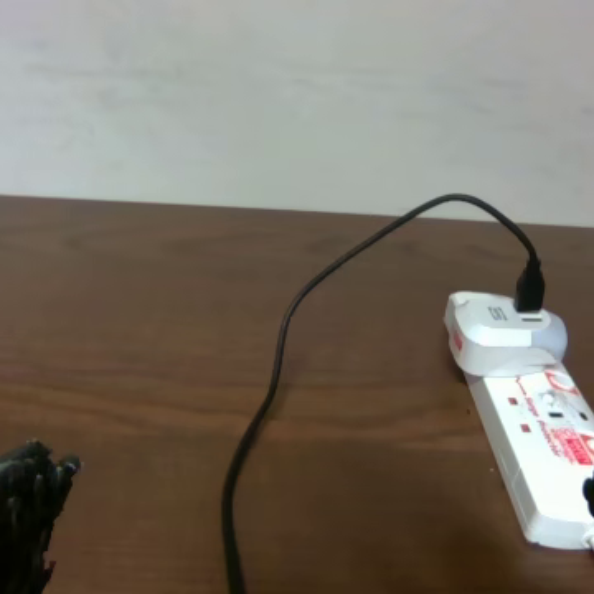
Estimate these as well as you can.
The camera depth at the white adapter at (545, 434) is 303 mm.
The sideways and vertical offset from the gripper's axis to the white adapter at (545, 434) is 132 mm to the right and 127 mm down.
